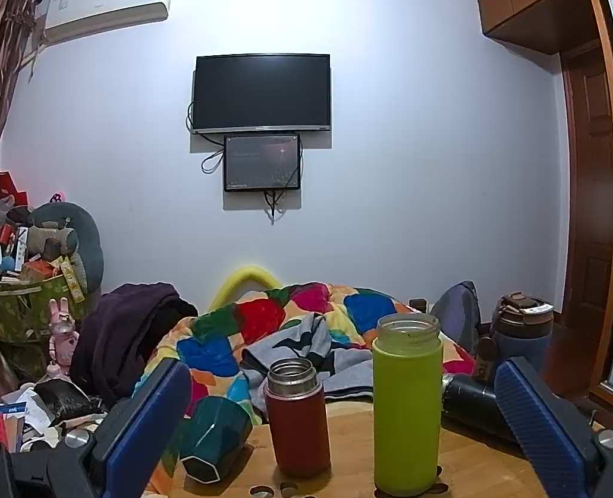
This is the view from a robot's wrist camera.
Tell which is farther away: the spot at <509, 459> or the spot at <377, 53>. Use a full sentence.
Ranking the spot at <509, 459> and the spot at <377, 53> by depth, the farther comes out as the spot at <377, 53>.
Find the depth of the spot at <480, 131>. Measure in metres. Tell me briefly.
The spot at <480, 131> is at a depth of 2.05 m.
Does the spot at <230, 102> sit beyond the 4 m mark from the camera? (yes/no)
no
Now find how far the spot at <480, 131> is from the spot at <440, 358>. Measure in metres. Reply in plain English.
Straight-line distance, the spot at <440, 358> to the spot at <480, 131>: 2.19 m.
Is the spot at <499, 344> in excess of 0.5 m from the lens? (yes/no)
no
